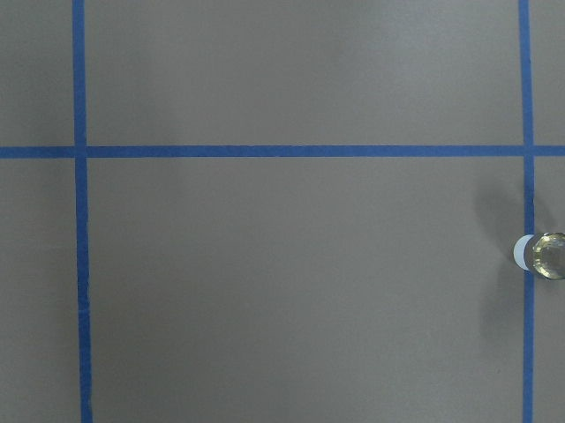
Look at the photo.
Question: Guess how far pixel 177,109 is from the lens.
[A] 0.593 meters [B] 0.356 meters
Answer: [B]

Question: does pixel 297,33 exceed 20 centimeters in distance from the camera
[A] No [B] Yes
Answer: [B]

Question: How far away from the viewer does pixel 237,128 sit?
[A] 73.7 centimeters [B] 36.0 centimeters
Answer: [B]

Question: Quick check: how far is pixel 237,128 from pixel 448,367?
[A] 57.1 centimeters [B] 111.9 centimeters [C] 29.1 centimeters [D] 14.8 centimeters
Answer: [C]

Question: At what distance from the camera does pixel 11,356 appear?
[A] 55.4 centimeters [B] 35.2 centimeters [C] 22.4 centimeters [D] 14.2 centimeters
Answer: [B]

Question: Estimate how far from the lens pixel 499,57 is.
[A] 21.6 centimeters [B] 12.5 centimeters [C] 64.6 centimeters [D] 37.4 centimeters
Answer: [D]

